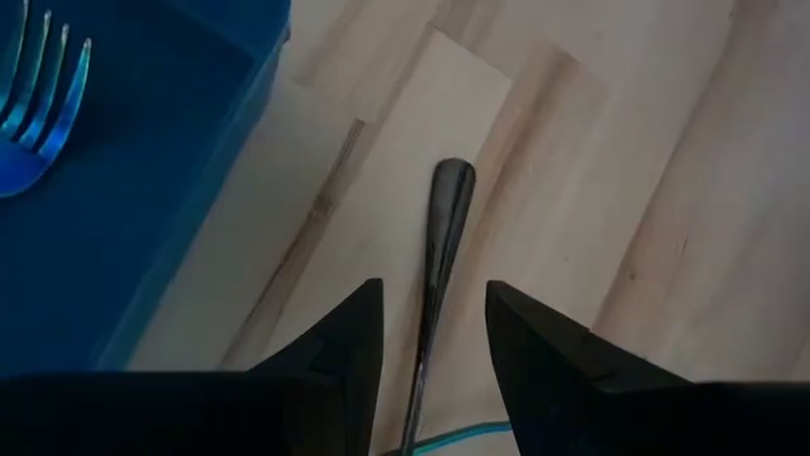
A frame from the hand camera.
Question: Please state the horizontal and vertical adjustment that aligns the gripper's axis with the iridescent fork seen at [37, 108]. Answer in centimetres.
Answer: Left 13.4 centimetres, up 4.8 centimetres

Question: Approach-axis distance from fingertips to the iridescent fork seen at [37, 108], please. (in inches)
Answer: Roughly 1.7 inches

